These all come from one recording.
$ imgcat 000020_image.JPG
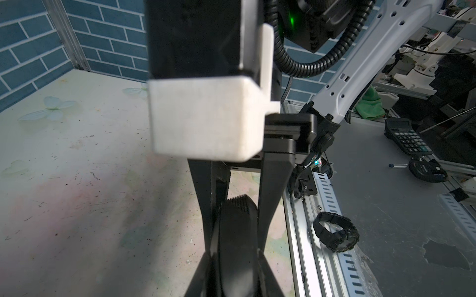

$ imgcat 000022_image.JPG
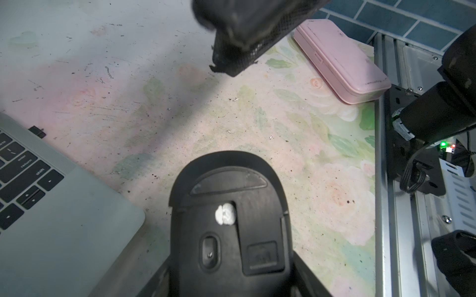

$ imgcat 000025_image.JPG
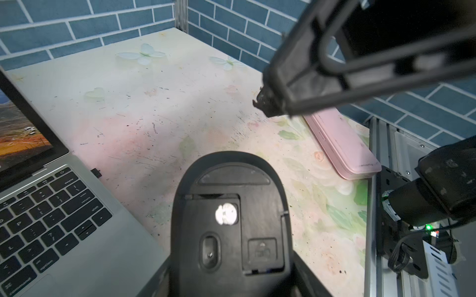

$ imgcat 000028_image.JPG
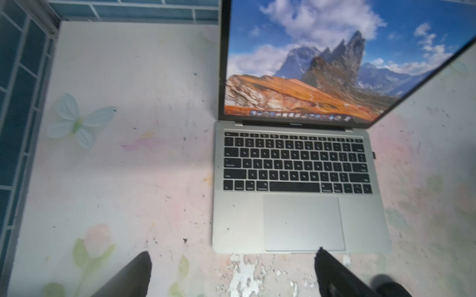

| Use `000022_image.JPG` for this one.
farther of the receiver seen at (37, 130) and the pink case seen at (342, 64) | the pink case |
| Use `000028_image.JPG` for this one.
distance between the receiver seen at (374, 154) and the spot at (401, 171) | 2.5 inches |
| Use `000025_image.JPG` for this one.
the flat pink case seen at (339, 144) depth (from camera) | 13.6 inches |
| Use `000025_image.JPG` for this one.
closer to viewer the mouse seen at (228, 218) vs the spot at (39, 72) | the mouse seen at (228, 218) |
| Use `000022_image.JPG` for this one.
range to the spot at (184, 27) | 12.4 inches |
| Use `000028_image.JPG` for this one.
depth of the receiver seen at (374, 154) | 13.2 inches |
